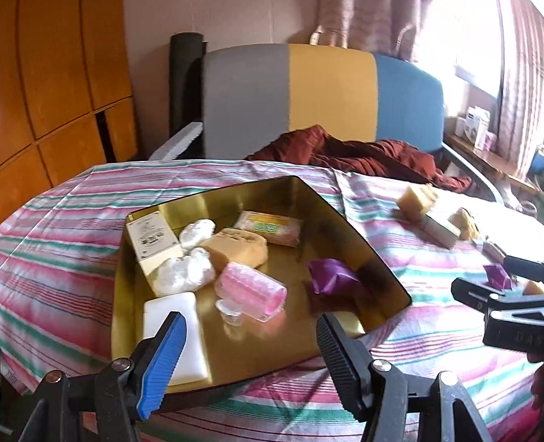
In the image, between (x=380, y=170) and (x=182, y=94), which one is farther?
(x=182, y=94)

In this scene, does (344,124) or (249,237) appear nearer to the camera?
(249,237)

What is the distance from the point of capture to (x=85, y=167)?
2.789 feet

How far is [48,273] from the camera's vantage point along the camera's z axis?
0.283m

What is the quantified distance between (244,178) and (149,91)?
1.128 m

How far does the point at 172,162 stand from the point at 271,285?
1.619 ft

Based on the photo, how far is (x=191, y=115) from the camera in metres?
1.062

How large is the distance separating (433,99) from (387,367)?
126.7 centimetres

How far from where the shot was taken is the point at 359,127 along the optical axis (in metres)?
0.970

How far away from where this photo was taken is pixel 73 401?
1.69 inches

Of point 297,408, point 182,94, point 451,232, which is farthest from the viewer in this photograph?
point 182,94

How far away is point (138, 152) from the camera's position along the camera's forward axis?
1259 mm

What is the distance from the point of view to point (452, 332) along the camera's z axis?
21.7cm

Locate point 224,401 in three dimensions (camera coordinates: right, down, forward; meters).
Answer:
(-0.039, 0.156, 0.171)

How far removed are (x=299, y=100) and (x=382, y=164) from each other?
50.2 cm

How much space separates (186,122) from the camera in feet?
3.523

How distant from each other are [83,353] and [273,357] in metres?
0.215

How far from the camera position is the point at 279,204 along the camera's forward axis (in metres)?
0.413

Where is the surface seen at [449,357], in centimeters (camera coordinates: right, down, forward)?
(20.1, 14.1, 19.1)

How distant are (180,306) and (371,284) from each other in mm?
211

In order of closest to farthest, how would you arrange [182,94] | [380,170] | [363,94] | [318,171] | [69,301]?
[69,301] → [318,171] → [380,170] → [363,94] → [182,94]

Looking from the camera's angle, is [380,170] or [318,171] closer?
[318,171]

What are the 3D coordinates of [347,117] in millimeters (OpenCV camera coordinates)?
(323, -443, 958)
